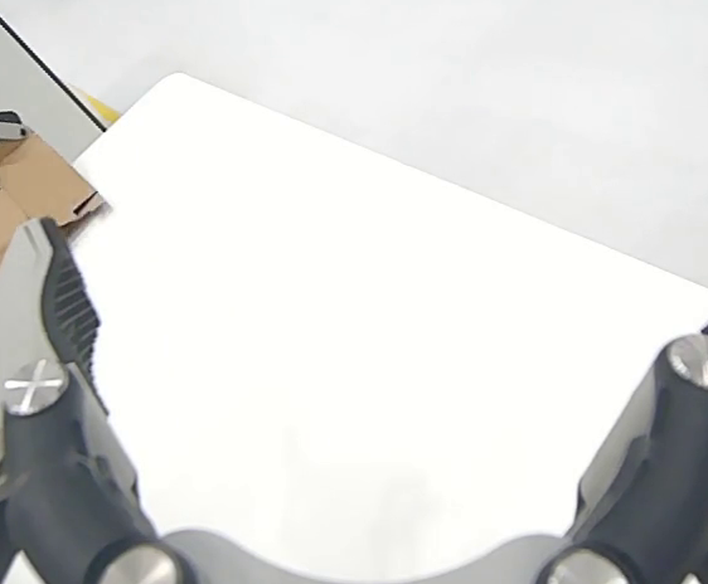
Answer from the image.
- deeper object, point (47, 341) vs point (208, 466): point (208, 466)
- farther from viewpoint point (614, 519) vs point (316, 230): point (316, 230)
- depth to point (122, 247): 617 mm
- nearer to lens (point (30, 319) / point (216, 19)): point (30, 319)
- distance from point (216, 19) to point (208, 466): 2184 mm
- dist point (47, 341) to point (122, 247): 561 mm
